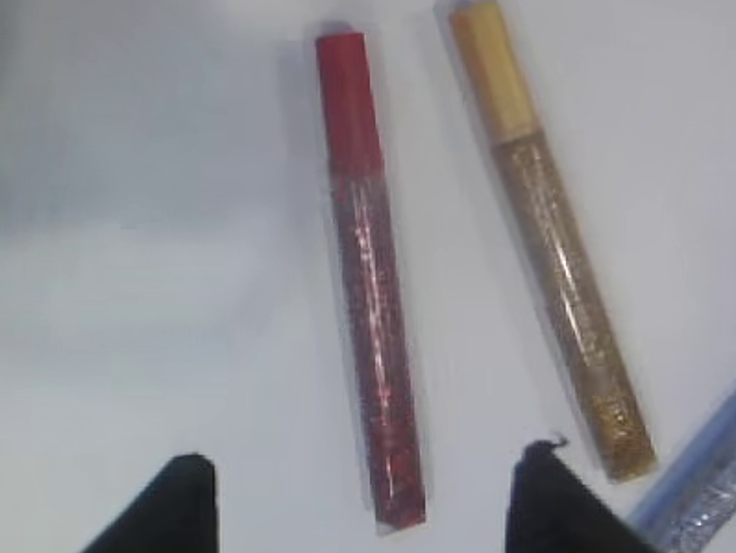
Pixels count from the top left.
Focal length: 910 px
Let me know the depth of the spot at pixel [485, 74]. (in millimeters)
214mm.
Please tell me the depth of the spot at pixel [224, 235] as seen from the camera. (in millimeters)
229mm.
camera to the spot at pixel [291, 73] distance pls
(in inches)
8.6in.
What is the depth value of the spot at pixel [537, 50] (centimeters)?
22.1cm.
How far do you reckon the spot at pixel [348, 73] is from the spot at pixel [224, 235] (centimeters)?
5.2cm.
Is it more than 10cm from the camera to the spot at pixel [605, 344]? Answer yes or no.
Yes.
